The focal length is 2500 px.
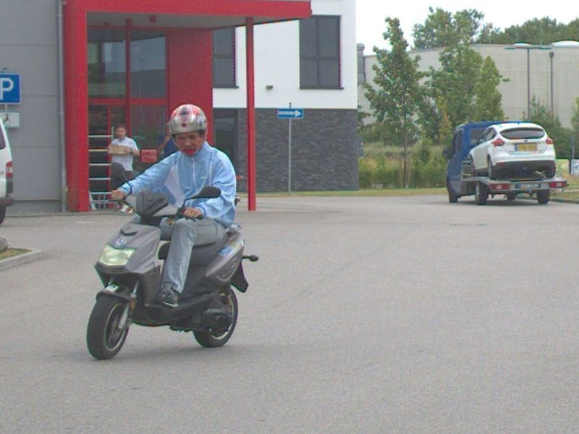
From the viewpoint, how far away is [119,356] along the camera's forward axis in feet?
56.1

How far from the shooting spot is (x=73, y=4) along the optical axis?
5024 cm

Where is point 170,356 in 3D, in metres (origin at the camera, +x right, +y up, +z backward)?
(-0.81, -0.95, -17.14)

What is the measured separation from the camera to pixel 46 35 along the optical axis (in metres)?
50.0

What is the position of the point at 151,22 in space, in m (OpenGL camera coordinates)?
(-2.90, 4.08, -52.92)

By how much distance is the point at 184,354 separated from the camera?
677 inches

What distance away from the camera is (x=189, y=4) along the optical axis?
50.7 metres

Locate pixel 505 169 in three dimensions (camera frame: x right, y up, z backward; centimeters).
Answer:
(607, 132, -6978)

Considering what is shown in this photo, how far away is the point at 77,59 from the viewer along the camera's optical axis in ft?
165

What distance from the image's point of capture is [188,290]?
57.2ft

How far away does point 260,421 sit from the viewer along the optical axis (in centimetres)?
1308

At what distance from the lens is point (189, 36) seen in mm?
55844
